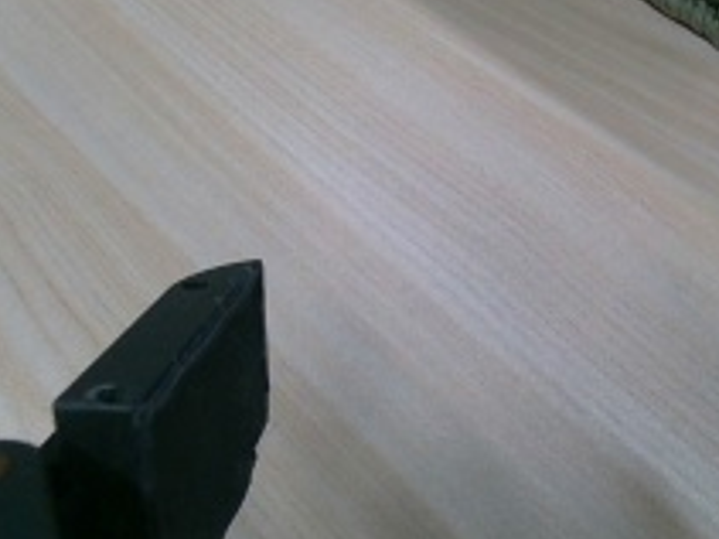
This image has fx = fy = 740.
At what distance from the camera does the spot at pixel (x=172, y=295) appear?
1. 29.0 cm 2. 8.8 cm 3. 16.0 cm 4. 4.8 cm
2
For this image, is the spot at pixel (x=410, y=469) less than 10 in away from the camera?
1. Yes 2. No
1
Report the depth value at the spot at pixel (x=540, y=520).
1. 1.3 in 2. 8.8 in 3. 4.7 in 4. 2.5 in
3
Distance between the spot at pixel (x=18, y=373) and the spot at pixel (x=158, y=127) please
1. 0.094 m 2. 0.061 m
2
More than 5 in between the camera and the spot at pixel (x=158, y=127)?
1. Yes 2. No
1
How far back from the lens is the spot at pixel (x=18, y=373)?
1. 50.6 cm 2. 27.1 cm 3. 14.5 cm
3
